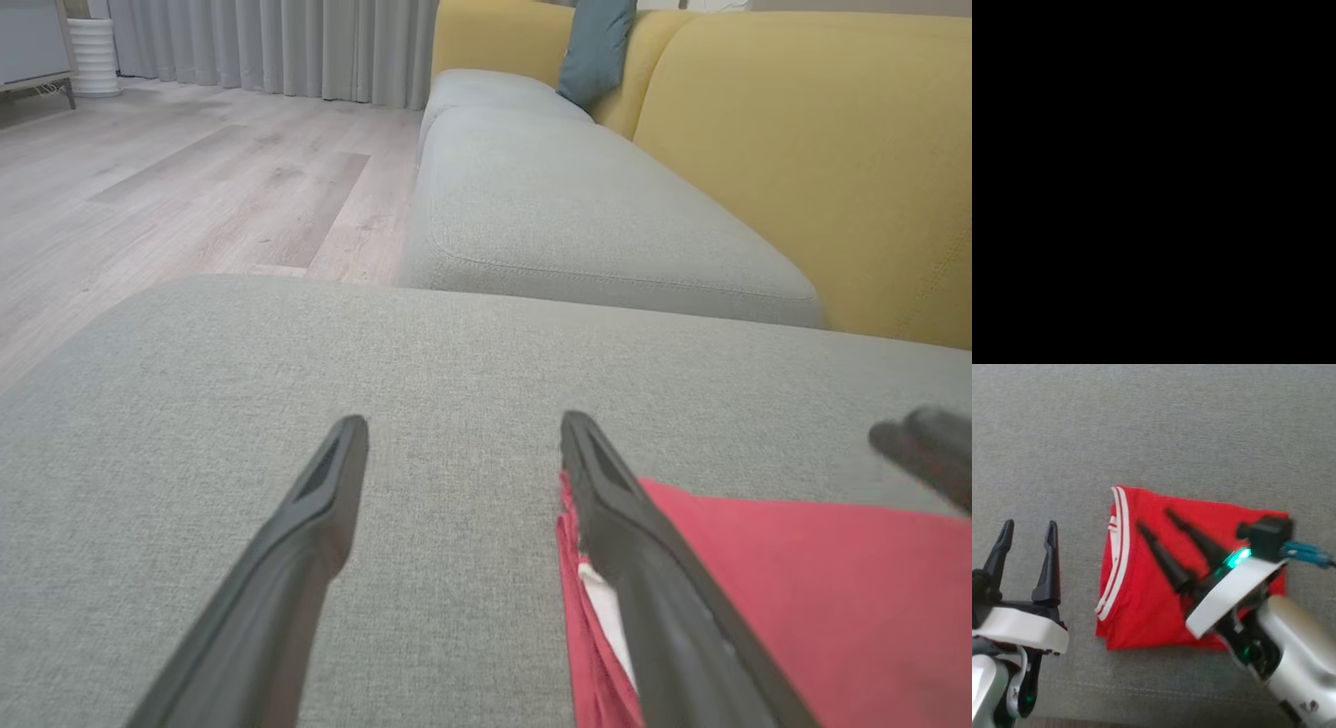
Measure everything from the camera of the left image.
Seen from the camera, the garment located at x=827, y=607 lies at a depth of 0.19 metres.
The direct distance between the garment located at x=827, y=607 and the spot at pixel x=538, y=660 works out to 0.11 metres.
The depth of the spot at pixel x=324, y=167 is 2.00 metres.
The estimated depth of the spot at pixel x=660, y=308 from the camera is 0.63 metres.
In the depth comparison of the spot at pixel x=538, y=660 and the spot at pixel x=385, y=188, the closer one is the spot at pixel x=538, y=660.
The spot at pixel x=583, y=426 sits 0.10 metres from the camera.
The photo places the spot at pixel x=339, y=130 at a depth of 2.56 metres.
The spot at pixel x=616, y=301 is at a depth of 0.63 metres.
